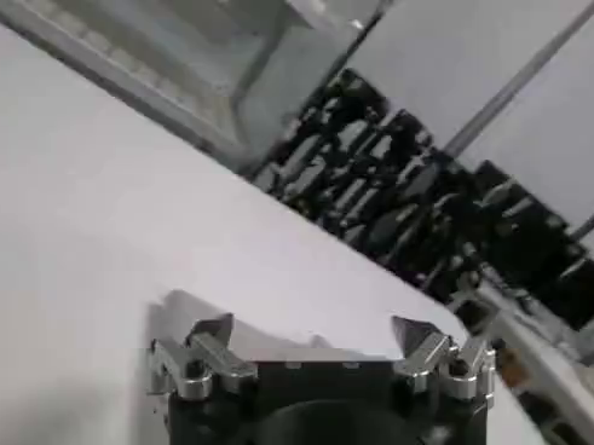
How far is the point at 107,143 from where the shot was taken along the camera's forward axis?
0.436 metres

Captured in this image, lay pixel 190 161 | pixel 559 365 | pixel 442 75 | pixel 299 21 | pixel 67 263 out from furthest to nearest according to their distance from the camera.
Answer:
pixel 442 75, pixel 559 365, pixel 299 21, pixel 190 161, pixel 67 263

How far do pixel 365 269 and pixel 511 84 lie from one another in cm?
161.4

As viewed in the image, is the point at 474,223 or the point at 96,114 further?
the point at 474,223

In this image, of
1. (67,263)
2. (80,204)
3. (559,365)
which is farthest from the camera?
(559,365)

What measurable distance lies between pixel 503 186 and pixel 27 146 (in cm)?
199.4

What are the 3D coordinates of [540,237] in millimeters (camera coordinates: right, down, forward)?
(1028, 64, 1695)

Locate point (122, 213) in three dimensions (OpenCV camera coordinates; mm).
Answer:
(-159, -8, 362)

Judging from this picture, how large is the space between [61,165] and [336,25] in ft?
2.533

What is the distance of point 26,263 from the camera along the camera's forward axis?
251 mm

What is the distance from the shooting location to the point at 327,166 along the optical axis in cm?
114.5

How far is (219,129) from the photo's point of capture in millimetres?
999

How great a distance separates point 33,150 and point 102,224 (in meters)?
0.091

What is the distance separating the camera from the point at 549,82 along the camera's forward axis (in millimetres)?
1923

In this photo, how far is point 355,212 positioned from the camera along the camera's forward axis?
158.8cm

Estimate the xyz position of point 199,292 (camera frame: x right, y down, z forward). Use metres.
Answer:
(-0.087, 0.061, 0.350)

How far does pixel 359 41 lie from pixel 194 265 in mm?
676

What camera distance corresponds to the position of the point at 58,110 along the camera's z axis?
1.373 ft

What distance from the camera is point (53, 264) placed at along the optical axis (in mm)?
265

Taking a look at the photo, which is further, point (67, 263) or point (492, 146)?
point (492, 146)

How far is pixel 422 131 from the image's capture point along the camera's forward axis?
1343 millimetres

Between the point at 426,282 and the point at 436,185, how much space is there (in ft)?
1.337

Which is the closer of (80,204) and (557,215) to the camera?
(80,204)
